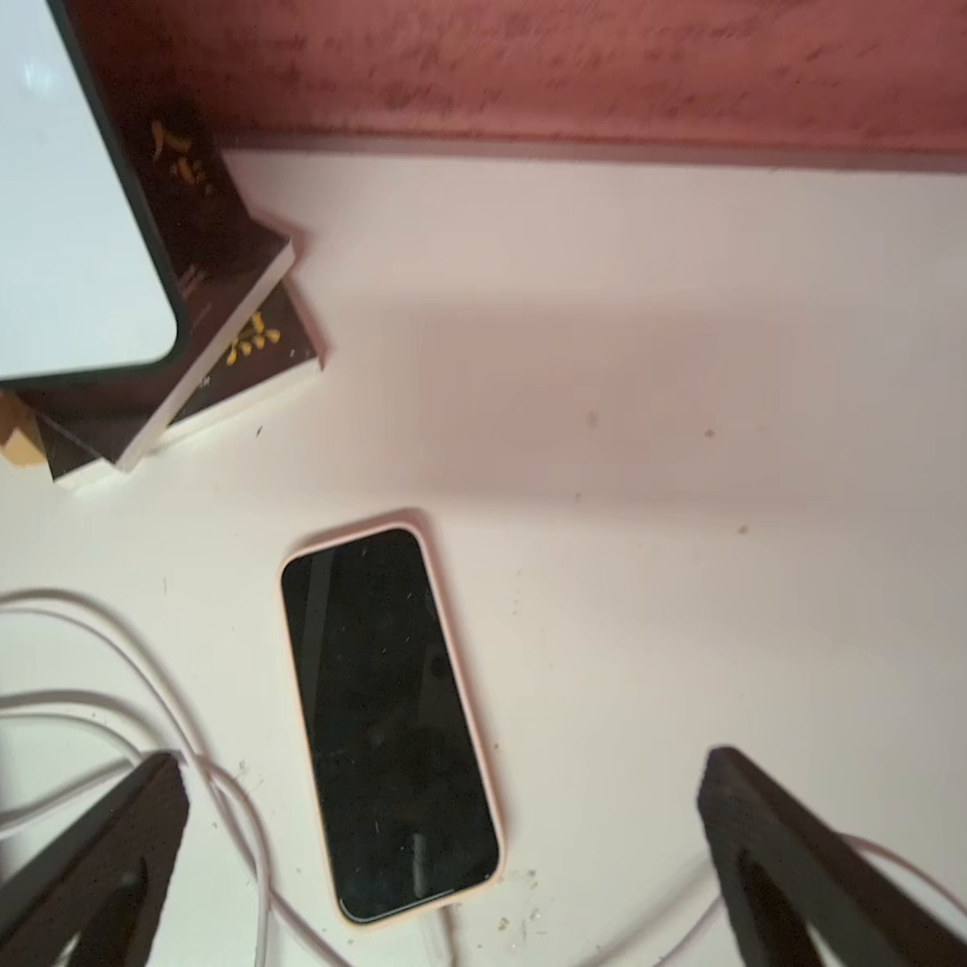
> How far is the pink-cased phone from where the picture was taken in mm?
251
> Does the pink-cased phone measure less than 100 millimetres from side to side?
Yes
